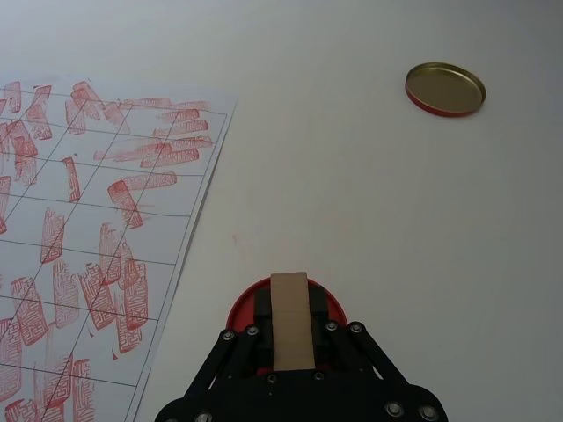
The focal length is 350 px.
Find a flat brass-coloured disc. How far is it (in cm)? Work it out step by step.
Position in the image: (445, 89)
Edges: (405, 77), (483, 103)
Span in pixels = sqrt((483 - 405)^2 + (103 - 77)^2) = 82 px
Physical span: about 6.5 cm
Distance from the camera = focal length * physical span / span in pixels = 350 * 6.5 / 82 = 27.7 cm
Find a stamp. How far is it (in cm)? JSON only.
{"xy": [292, 318], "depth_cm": 15.3}
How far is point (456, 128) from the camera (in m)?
0.267
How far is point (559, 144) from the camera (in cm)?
26.0
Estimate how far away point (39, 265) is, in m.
0.201
